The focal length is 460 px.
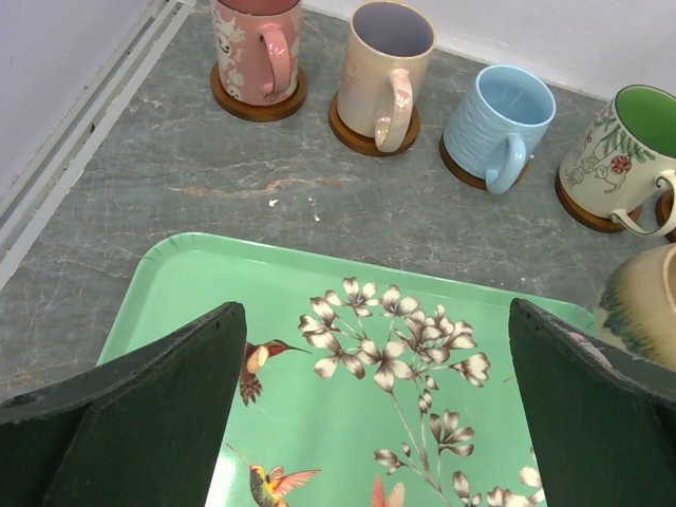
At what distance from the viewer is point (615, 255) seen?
1.625 feet

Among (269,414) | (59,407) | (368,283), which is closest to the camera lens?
(59,407)

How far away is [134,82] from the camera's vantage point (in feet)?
1.733

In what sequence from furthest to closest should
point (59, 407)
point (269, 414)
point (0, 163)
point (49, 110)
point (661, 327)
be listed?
point (49, 110) → point (0, 163) → point (269, 414) → point (661, 327) → point (59, 407)

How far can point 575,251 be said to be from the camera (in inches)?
19.31

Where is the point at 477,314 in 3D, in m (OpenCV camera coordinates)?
(0.137, 0.059, 0.436)

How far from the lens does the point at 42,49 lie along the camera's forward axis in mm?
487

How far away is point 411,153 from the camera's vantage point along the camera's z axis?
52.8 cm

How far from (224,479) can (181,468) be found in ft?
0.915

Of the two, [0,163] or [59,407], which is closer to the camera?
[59,407]

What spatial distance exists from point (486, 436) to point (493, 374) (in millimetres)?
56

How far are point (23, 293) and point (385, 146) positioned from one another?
347mm

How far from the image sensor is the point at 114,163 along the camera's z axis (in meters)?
0.474

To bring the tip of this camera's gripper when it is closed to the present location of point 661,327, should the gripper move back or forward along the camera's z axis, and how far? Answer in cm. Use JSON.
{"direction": "forward", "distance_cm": 11.3}

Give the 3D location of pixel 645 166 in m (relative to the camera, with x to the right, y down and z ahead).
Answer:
(0.306, -0.087, 0.424)

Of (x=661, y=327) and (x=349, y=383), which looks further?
(x=349, y=383)

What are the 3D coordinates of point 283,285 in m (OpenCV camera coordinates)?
(-0.049, 0.030, 0.429)

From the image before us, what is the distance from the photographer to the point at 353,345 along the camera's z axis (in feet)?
1.337

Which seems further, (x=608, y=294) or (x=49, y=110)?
(x=49, y=110)

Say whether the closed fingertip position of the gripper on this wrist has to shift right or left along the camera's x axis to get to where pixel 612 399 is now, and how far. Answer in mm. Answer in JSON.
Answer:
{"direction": "right", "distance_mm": 38}

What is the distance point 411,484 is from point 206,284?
24.3 centimetres

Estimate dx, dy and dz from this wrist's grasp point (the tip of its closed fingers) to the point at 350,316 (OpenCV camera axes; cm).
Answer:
(0.0, 3.9, 27.2)

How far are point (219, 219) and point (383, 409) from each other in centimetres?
23.9

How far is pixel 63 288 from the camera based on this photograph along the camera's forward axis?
40.9 centimetres

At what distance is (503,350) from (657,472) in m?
0.376

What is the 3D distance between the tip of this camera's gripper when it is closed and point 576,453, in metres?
0.072

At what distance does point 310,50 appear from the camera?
1.937ft
